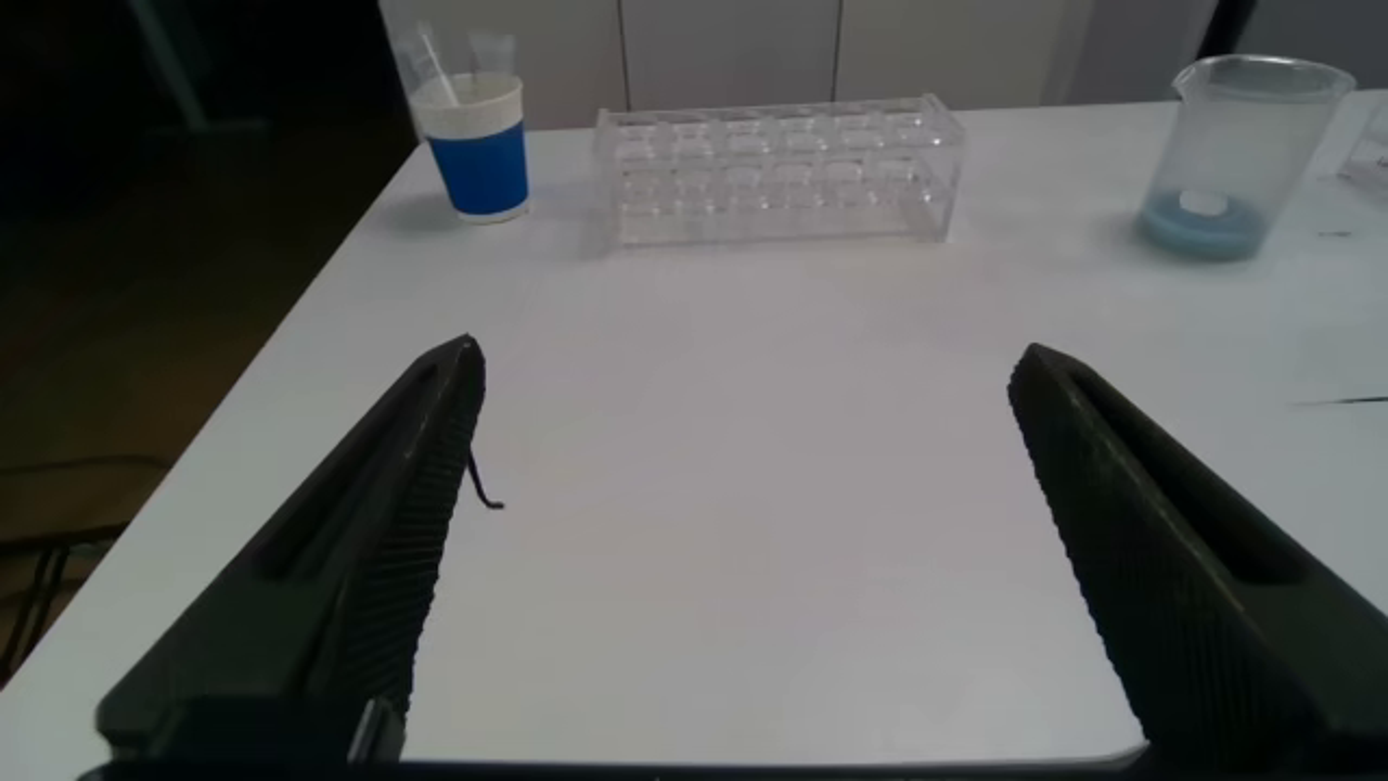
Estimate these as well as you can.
Side to side, the width of the blue-and-white paper cup is about 6.4 centimeters.
The photo places the blue-and-white paper cup at a depth of 48.2 centimeters.
The physical length of the blue-and-white paper cup comes to roughly 10.5 centimeters.
